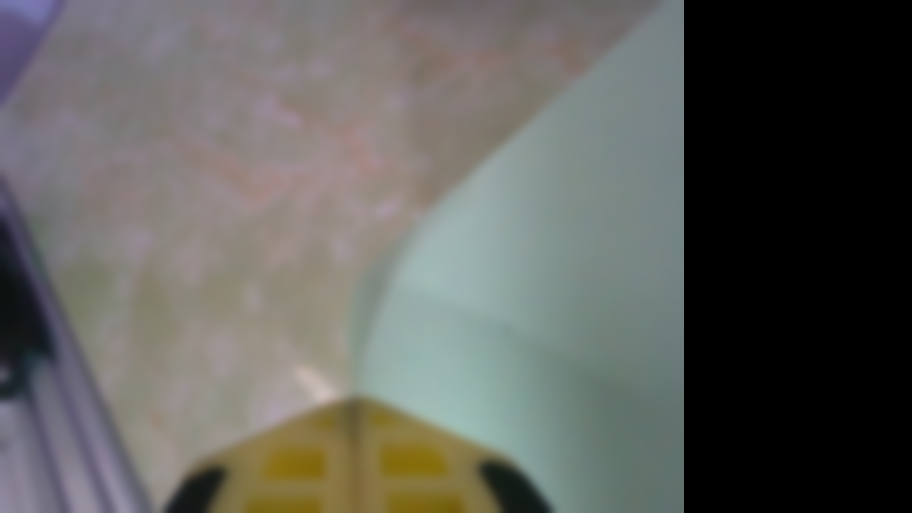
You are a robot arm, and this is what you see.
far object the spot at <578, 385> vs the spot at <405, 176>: spot at <405, 176>
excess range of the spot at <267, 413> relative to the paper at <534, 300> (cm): 5
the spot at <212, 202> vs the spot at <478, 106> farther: spot at <212, 202>
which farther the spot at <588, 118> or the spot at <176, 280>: spot at <176, 280>
